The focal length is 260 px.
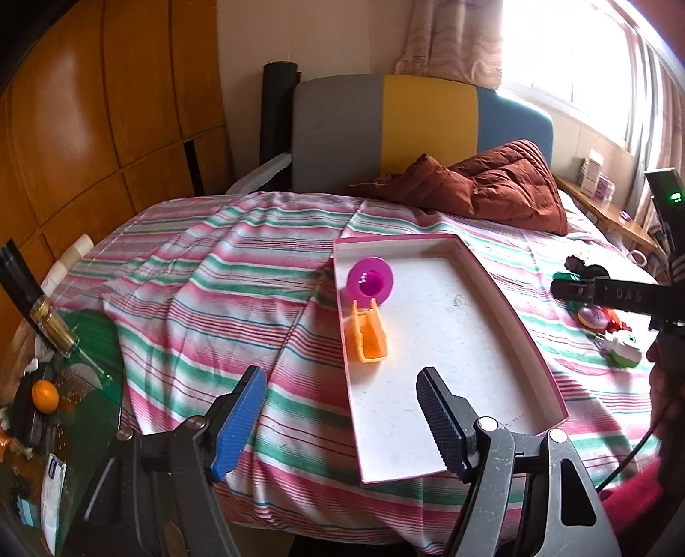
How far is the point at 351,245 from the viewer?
362 mm

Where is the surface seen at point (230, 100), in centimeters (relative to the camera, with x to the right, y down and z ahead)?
(-60.9, -110.6, 105.7)

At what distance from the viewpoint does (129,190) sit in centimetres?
68.3

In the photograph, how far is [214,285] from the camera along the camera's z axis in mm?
348

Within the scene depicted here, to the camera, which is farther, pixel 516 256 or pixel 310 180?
pixel 310 180

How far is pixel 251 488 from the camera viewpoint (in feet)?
0.54

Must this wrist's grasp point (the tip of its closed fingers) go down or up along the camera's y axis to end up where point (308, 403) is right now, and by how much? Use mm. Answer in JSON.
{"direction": "down", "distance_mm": 56}

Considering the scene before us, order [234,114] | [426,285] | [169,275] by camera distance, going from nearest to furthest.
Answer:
[426,285] < [169,275] < [234,114]

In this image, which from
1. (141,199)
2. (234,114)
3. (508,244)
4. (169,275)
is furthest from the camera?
(234,114)

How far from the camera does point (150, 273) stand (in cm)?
38.2

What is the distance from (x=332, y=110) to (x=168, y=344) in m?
1.02

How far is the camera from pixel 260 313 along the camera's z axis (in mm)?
304

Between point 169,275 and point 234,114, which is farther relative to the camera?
point 234,114

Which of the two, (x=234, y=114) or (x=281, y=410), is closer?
(x=281, y=410)

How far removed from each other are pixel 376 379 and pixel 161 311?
0.969 feet

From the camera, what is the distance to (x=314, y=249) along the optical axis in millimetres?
395

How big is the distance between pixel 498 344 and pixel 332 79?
1124 millimetres

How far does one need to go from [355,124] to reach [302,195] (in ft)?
1.84

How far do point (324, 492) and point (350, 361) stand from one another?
12.3 centimetres

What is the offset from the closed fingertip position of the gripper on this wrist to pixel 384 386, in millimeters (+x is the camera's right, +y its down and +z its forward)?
(40, 43, 95)

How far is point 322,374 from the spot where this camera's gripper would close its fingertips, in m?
0.12

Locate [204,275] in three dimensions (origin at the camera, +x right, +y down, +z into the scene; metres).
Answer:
(-0.203, -0.036, 0.357)

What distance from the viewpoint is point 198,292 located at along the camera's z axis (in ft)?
1.10

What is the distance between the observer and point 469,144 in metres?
0.81

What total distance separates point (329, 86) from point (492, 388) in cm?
113.4

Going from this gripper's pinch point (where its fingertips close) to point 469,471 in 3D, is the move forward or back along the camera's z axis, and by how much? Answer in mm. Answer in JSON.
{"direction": "back", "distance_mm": 73}

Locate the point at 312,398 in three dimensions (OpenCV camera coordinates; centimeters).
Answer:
(-2.5, 8.7, 22.1)
